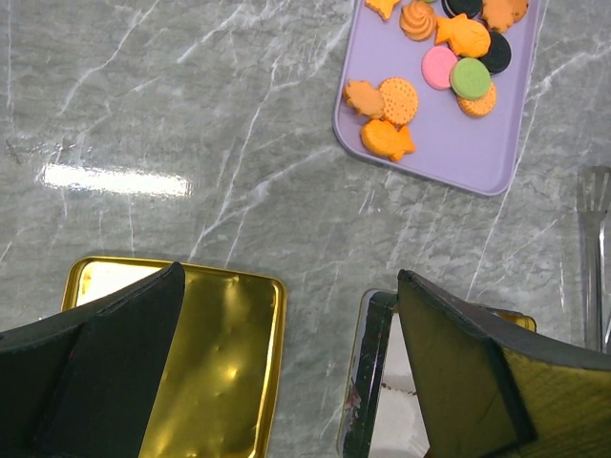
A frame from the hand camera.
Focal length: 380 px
Query: The spot at pixel (421, 180) or the spot at pixel (221, 43): which one is nearer the camera?
Result: The spot at pixel (221, 43)
Query: The spot at pixel (261, 151) or the spot at pixel (523, 115): which one is nearer the camera?
Result: The spot at pixel (261, 151)
Query: How far from the camera would you say the spot at pixel (463, 117) is (mm)?
Result: 409 millimetres
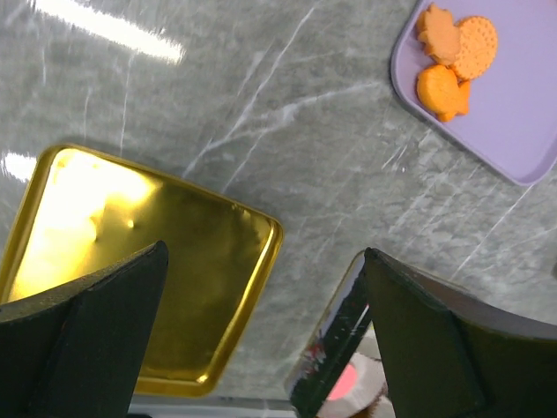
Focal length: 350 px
Query: The spot at pixel (366, 197) or the spot at pixel (99, 253): which one is nearer the camera?
Result: The spot at pixel (99, 253)
Query: The spot at pixel (150, 258) or the spot at pixel (274, 153): which one is nearer the camera?
Result: The spot at pixel (150, 258)
Query: How far from the camera would you say the spot at pixel (172, 119) is (mm)?
Result: 238 millimetres
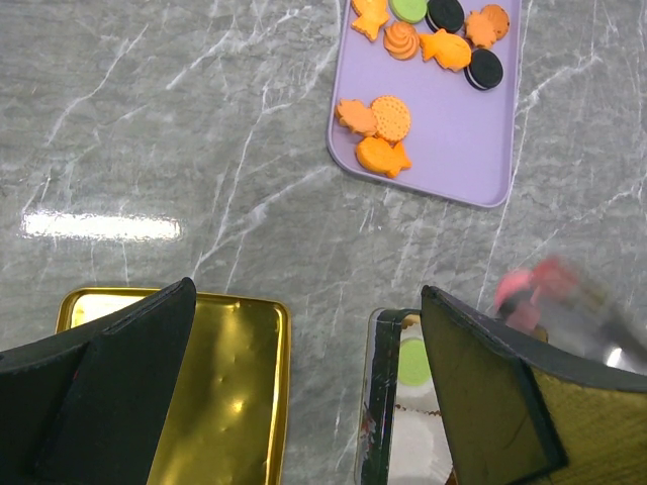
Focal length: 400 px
Query: The spot at pixel (310, 461) or the spot at pixel (413, 268): which one is nearer the camera?
Result: The spot at pixel (310, 461)
Query: The spot at pixel (504, 24) or the spot at pixel (99, 66): which one is nearer the camera?
Result: The spot at pixel (99, 66)
Query: How far from the camera would you say the spot at pixel (111, 249) is (mm)?
Result: 310 millimetres
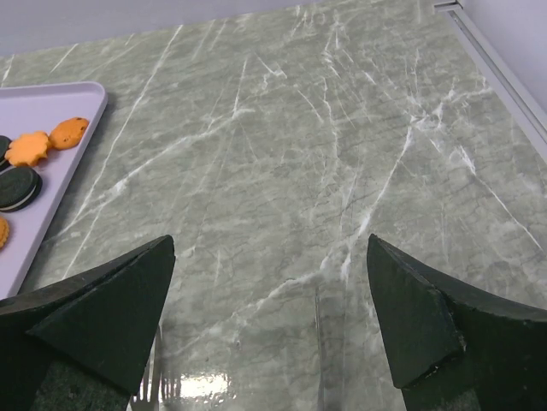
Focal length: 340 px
Query: The spot at pixel (31, 38) or the spot at pixel (473, 169): which one is nearer the camera?
Result: The spot at pixel (473, 169)
Query: The spot at pixel (262, 18) or the spot at pixel (253, 313): which one is nearer the camera?
Result: The spot at pixel (253, 313)
Query: How far from the camera would you say the spot at pixel (202, 207) is (mm)?
Result: 286 millimetres
